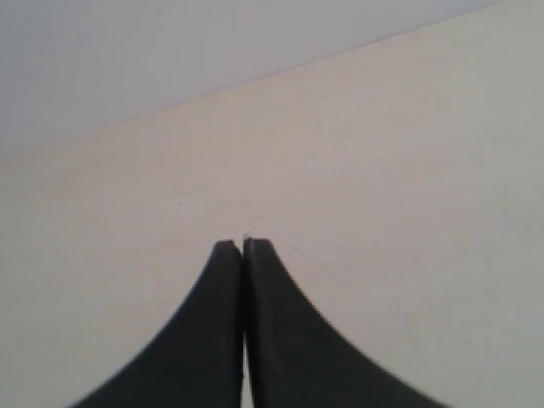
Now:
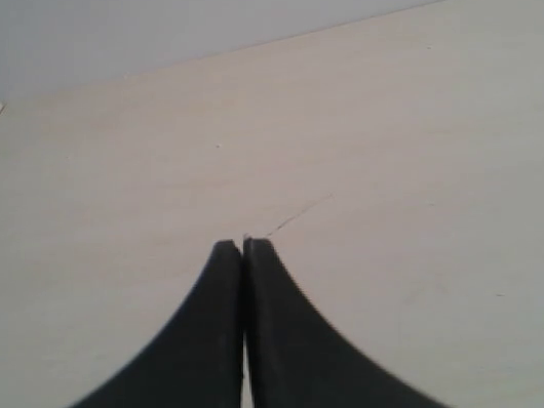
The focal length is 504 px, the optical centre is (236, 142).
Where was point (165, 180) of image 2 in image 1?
[124, 243]
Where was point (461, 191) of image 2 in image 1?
[418, 231]
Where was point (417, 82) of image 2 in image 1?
[367, 122]
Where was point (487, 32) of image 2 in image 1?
[428, 67]
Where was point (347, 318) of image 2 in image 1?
hidden
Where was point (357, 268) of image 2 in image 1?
hidden
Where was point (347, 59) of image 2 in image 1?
[299, 103]
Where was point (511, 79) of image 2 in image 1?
[455, 113]
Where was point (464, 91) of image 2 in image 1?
[412, 128]
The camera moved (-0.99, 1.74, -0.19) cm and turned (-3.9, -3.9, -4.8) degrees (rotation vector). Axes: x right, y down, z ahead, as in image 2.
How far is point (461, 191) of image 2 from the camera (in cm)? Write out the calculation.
In image 1: (418, 231)
Lens distortion: small
Corrected for the turn = (418, 231) rotated by (3.9, 3.9, 4.8) degrees = (449, 214)
Shift in y = 214 - 191 = 23 px
Pixels from centre = 214 - 142 = 72 px
Depth = (focal length * move down - pixels from centre * move ahead) / shift = (504 * 1.74 - 72 * (-0.19)) / 23 = (876.96 - (-13.68)) / 23 = 890.64 / 23 = 38.7 cm
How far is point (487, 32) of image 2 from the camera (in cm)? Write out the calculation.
In image 1: (428, 67)
Lens distortion: small
Corrected for the turn = (428, 67) rotated by (3.9, 3.9, 4.8) degrees = (478, 47)
Shift in y = 47 - 32 = 15 px
Pixels from centre = 47 - 142 = -95 px
Depth = (focal length * move down - pixels from centre * move ahead) / shift = (504 * 1.74 - (-95) * (-0.19)) / 15 = (876.96 - 18.05) / 15 = 858.91 / 15 = 57.3 cm
